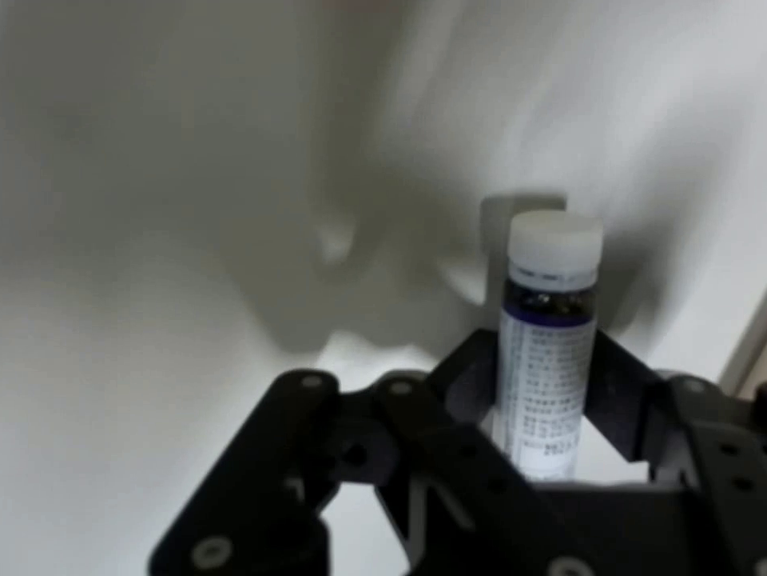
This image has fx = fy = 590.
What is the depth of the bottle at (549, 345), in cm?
15.2
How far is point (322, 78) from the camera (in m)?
0.139
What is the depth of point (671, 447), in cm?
10.1
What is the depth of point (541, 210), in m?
0.158
